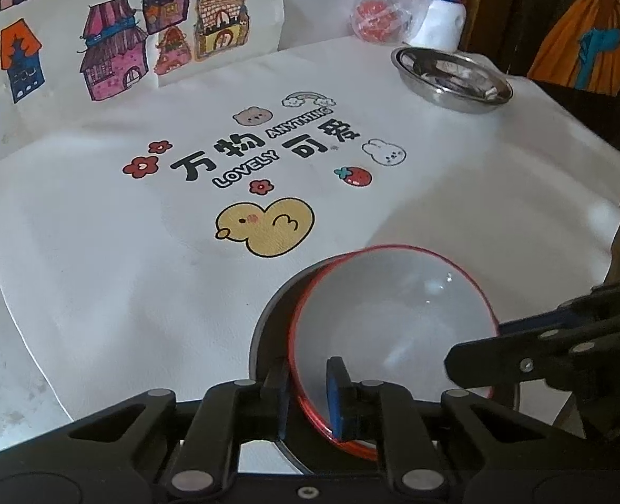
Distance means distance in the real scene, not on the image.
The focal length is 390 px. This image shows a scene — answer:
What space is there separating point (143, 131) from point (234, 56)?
19.0 cm

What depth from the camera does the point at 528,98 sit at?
52.3 centimetres

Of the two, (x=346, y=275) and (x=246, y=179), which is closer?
(x=346, y=275)

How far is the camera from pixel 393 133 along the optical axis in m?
0.389

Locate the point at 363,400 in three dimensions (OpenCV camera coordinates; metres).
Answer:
(0.015, 0.042, 0.105)

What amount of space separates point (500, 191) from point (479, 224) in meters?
0.065

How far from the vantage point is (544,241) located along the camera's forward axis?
310 mm

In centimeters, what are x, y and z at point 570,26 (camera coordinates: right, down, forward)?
(68.8, -61.2, 75.2)

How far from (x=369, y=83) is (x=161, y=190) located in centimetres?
30.4

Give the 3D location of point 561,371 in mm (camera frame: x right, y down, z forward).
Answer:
(73, 33, 93)

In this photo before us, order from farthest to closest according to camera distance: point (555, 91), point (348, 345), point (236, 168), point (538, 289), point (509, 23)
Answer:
point (555, 91) > point (509, 23) > point (236, 168) > point (538, 289) > point (348, 345)

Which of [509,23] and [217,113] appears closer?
[217,113]

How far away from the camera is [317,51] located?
52.5cm

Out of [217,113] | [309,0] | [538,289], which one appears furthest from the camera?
[309,0]

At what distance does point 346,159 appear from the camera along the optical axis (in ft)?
1.144

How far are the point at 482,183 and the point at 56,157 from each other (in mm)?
409

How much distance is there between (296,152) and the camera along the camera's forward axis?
1.138 feet

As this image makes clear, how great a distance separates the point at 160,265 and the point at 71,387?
0.100m

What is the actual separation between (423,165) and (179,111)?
25.1 centimetres

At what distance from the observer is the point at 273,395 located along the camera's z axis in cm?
10.6

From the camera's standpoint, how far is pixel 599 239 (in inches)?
12.66

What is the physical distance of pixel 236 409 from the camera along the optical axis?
9.2 centimetres

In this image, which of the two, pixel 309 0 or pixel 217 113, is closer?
pixel 217 113
